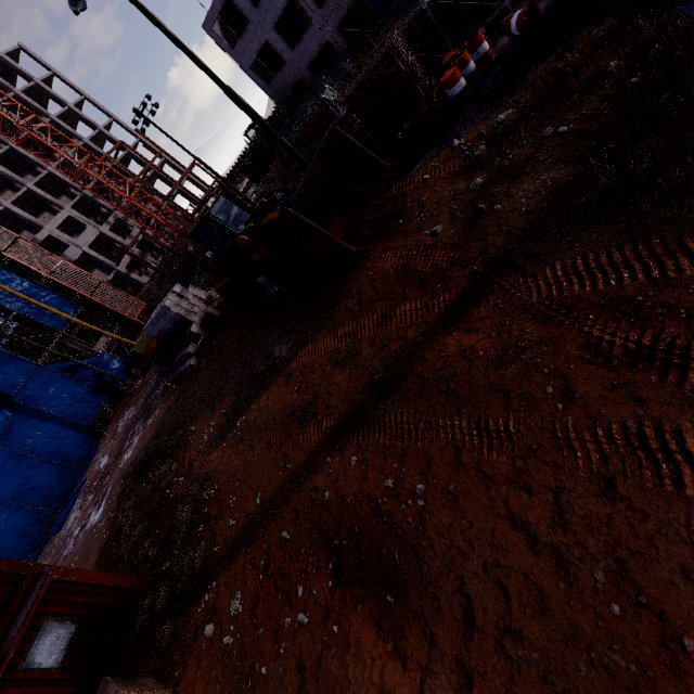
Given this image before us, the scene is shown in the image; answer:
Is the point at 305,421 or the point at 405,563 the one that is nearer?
the point at 405,563

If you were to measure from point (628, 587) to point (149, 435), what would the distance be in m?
22.2

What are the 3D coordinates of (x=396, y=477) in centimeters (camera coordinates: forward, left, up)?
(574, -82, -216)

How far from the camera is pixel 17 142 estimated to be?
33938mm

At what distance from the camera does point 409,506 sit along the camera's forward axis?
17.4 ft

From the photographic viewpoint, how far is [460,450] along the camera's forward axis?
17.0ft

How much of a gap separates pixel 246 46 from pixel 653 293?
1626 inches

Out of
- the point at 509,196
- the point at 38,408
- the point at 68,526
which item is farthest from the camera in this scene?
the point at 38,408

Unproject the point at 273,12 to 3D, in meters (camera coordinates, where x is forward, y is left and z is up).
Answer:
(30.23, 6.38, 29.15)

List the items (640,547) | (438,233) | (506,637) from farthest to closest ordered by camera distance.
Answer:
1. (438,233)
2. (506,637)
3. (640,547)

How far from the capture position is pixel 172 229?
40.1 metres

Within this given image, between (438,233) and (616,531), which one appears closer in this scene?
(616,531)

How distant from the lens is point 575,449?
406cm

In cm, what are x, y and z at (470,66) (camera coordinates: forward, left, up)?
(1078, -382, 871)

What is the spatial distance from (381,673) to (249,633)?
3.39 m

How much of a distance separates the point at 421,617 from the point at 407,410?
117 inches

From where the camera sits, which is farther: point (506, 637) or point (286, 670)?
point (286, 670)

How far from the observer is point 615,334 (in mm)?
4363

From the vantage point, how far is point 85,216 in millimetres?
48625

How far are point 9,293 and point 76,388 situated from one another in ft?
37.0

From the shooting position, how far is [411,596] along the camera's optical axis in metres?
4.72

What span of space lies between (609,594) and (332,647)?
3.88 meters

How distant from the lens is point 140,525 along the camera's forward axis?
13148 millimetres
